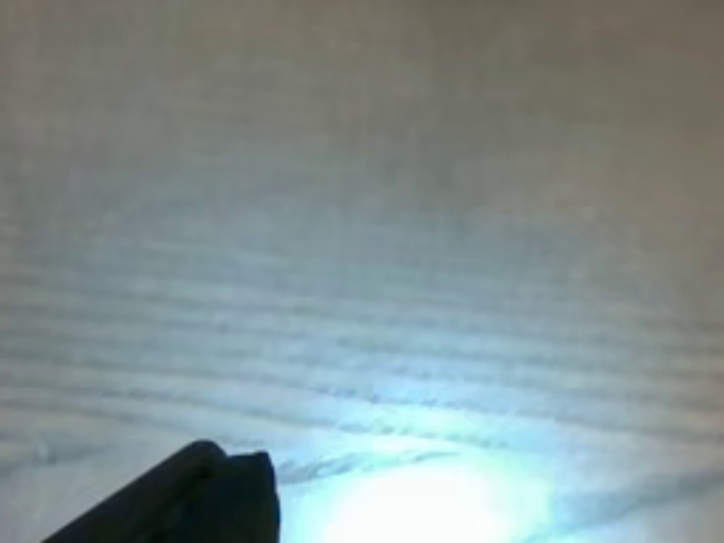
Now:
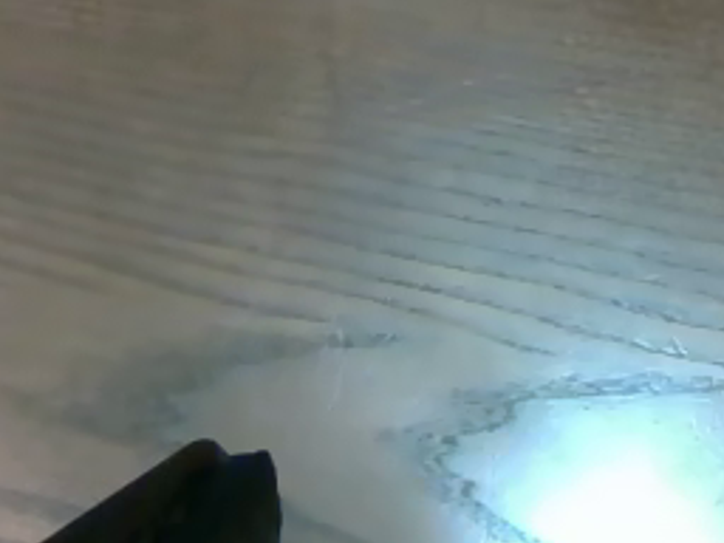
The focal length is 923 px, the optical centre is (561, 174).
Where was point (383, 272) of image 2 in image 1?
[86, 385]
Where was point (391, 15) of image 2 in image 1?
[79, 134]
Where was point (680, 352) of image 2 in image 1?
[386, 429]
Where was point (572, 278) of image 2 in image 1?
[278, 371]
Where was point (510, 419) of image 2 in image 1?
hidden
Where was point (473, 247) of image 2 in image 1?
[178, 351]
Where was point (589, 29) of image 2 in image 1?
[277, 139]
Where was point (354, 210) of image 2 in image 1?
[52, 326]
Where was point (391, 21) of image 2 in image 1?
[79, 140]
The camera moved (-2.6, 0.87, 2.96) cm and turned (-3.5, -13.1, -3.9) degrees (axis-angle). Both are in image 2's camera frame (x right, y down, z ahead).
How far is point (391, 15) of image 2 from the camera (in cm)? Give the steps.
Match in image 1: (79, 134)
Lens distortion: small
With the camera's turn undone = (79, 134) rotated by (3.5, 13.1, 3.9) degrees = (326, 60)
Disparity in x = 326 - 391 = -65 px
Pixels from centre = 326 - 561 = -235 px
Depth = (focal length * move right - pixels from centre * move ahead) / disparity = (923 * (-2.6) - (-235) * 2.96) / (-65) = (-2399.8 - (-695.6)) / (-65) = -1704.2 / (-65) = 26.2 cm
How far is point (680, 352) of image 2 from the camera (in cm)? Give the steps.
Match in image 1: (386, 429)
Lens distortion: small
With the camera's turn undone = (386, 429) rotated by (3.5, 13.1, 3.9) degrees = (586, 360)
Disparity in x = 586 - 680 = -94 px
Pixels from centre = 586 - 561 = 25 px
Depth = (focal length * move right - pixels from centre * move ahead) / disparity = (923 * (-2.6) - 25 * 2.96) / (-94) = (-2399.8 - 74) / (-94) = -2473.8 / (-94) = 26.3 cm
